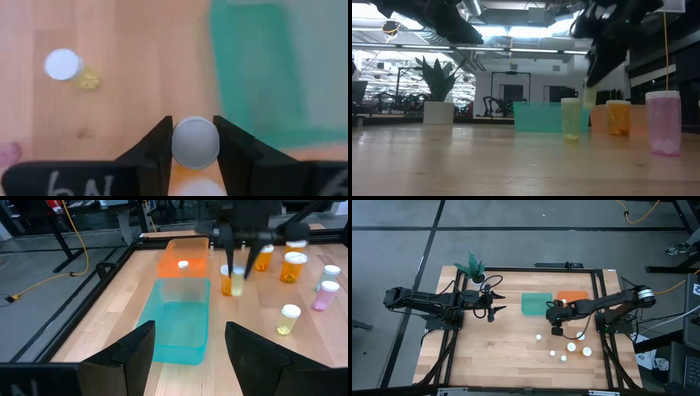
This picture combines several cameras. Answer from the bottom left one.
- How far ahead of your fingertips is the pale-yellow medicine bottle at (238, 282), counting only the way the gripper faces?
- 0.248 meters more.
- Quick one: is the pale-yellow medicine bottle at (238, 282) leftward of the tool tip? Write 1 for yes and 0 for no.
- 0
